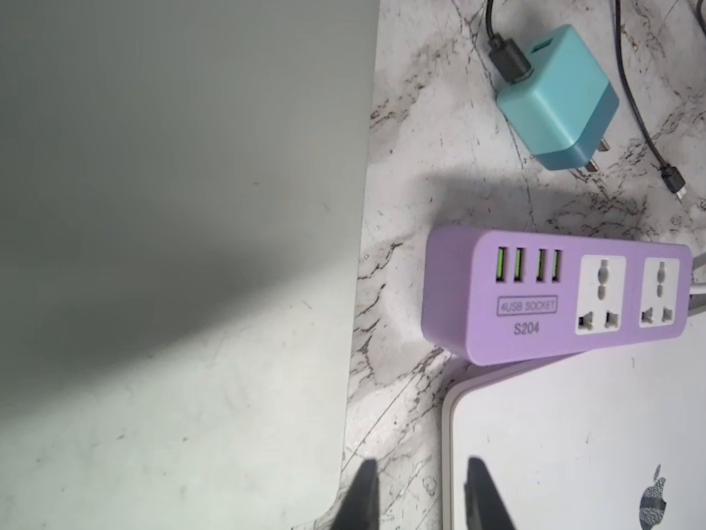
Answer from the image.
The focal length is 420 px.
Looking at the image, is the teal charger seen at (561, 104) situated on the gripper's left or right? Use a full sentence. -> The side of the gripper that the teal charger seen at (561, 104) is on is the right.
Right or left: which way to slide the gripper toward the gray laptop? Use a full sentence. -> Aligning the TCP with the gray laptop requires a shift to the left.
How far forward is the teal charger seen at (561, 104), measured from the fingertips along where the gripper points? Use a full sentence. -> Measured along the approach axis, the fingertips are short of the teal charger seen at (561, 104) by 120 millimeters.
Which way in the onboard image, up or down, gets the tool pointing at the gray laptop? Use a full sentence. -> From the wrist cam's viewpoint, getting the tool on the gray laptop means going up.
Would a 62 millimeters advance of the TCP along its approach vector fall short of the gray laptop? (Y/N) -> N
